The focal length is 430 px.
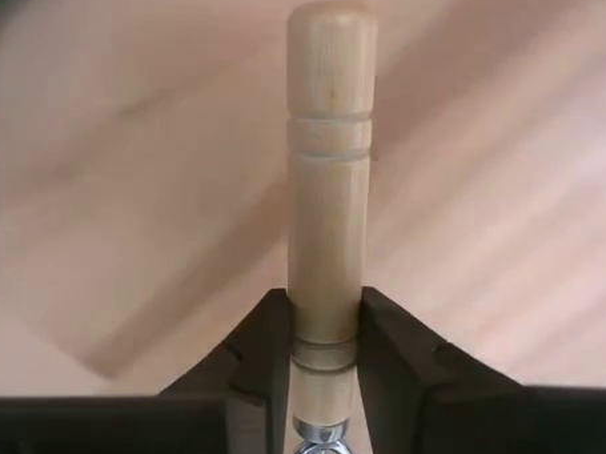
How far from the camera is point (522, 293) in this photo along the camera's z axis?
0.180 metres

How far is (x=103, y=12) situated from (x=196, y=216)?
0.193 feet

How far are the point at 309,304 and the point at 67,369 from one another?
9.5 centimetres

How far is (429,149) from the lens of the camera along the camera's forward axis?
144 mm

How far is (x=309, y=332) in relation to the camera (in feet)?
0.323

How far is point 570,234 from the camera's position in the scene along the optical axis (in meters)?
0.175

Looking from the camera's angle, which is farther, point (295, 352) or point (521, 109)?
point (521, 109)

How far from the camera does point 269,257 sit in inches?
5.62

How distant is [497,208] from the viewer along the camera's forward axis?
0.160 metres

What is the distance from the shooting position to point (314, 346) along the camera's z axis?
3.89 inches

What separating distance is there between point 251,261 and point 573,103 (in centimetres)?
12.2

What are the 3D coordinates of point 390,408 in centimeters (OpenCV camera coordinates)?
(1.5, 3.2, 7.6)

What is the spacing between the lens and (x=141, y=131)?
0.383 feet

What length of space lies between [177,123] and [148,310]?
0.062m

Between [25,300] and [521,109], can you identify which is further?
[521,109]

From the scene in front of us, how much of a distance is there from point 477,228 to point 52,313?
14.8 centimetres

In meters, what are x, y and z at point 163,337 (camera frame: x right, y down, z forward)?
(-0.048, 0.038, 0.143)

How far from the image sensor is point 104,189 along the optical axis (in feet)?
0.393

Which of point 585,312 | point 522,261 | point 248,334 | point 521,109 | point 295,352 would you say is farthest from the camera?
point 585,312

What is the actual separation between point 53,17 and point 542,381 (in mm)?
237

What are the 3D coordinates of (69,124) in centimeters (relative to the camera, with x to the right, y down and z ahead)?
(-6.2, -2.7, 11.1)

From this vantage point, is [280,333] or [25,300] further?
[25,300]

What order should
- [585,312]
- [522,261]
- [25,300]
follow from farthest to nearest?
[585,312], [522,261], [25,300]
